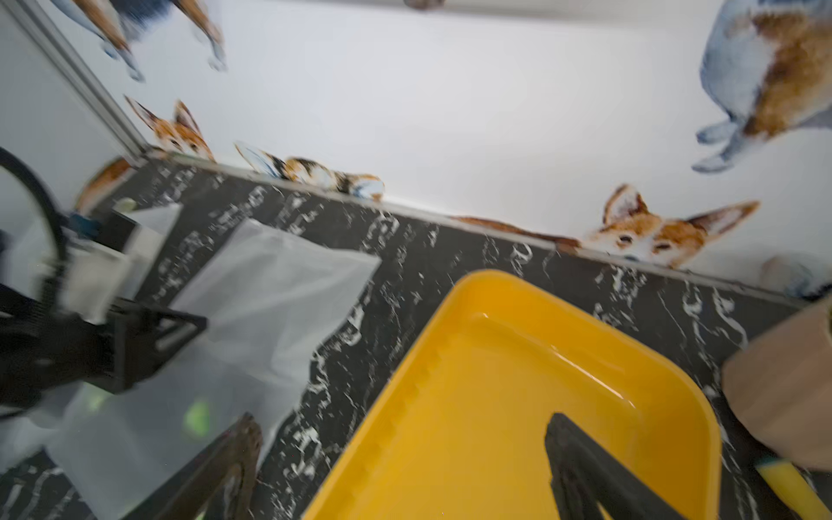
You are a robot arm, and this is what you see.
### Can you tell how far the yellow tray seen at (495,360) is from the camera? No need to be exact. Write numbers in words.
Three hundred forty-two millimetres

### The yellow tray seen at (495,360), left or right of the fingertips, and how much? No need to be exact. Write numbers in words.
Right by one hundred five millimetres

